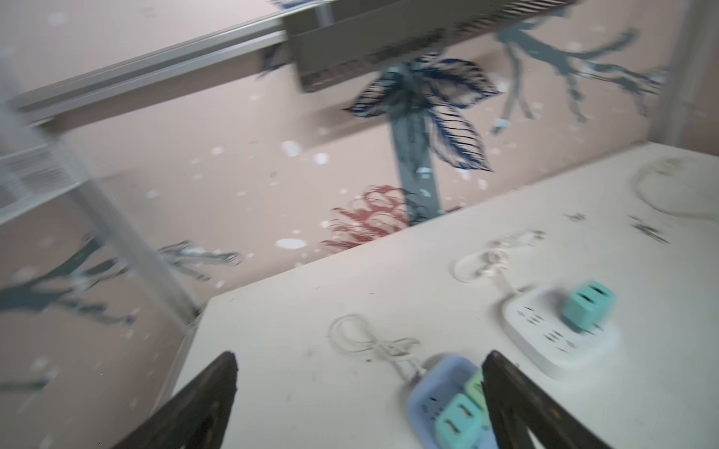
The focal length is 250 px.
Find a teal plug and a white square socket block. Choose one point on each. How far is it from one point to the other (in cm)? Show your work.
Teal plug: pixel (590, 301), depth ≈ 28.8 cm
White square socket block: pixel (565, 353), depth ≈ 30.0 cm
Offset across the image ≈ 6.3 cm
Depth offset = 30.0 - 28.8 = 1.2 cm
Straight-line distance = √(offset across the image² + depth offset²) = √(6.3² + 1.2²) = 6.4 cm
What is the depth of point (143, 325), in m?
0.487
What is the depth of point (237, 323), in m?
0.497
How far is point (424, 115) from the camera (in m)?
0.528
